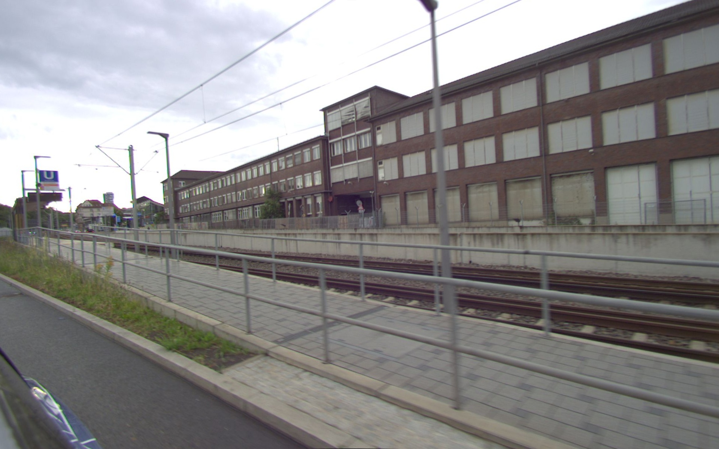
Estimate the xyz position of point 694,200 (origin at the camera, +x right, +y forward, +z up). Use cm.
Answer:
(2431, 2668, 159)

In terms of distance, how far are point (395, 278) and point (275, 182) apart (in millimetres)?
58059

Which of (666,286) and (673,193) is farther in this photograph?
(673,193)

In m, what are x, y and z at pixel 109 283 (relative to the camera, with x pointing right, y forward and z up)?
(-5.17, 7.90, -1.24)

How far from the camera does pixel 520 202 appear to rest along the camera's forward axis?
35186mm

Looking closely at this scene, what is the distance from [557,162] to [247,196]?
58.8 metres

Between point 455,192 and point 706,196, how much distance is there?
64.5 feet

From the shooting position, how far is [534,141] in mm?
33888

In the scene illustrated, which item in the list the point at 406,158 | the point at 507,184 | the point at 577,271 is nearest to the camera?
the point at 577,271

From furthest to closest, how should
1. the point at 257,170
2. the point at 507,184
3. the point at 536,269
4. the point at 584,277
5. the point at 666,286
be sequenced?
1. the point at 257,170
2. the point at 507,184
3. the point at 536,269
4. the point at 584,277
5. the point at 666,286

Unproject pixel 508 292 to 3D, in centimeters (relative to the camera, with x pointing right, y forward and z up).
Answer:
(356, 858, -155)

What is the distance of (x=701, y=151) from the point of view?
26.1 metres

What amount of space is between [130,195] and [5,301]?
66.9ft

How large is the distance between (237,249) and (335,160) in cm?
3134

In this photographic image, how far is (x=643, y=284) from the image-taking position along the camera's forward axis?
8744 millimetres

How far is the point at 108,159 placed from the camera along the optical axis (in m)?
25.7

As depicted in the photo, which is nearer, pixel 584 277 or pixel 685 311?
pixel 685 311

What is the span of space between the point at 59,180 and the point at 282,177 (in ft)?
156

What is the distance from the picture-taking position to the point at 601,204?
30303mm

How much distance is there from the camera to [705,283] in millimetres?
8009

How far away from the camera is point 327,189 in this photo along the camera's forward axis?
5593 cm

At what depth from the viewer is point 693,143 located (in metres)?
26.3

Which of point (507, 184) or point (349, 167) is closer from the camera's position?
point (507, 184)
